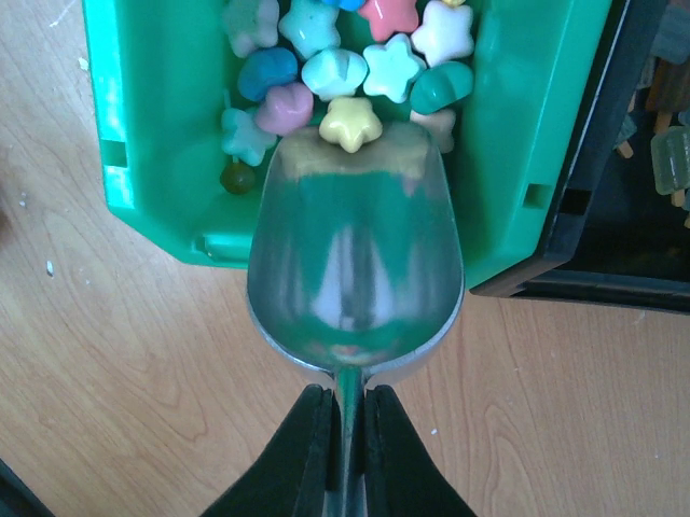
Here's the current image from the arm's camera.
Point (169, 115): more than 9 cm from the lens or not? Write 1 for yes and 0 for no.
1
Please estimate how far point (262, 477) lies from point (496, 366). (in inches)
7.9
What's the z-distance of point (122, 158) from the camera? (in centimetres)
11.0
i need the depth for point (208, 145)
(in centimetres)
15.6
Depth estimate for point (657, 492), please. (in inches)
10.6
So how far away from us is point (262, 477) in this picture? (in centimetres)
5.6
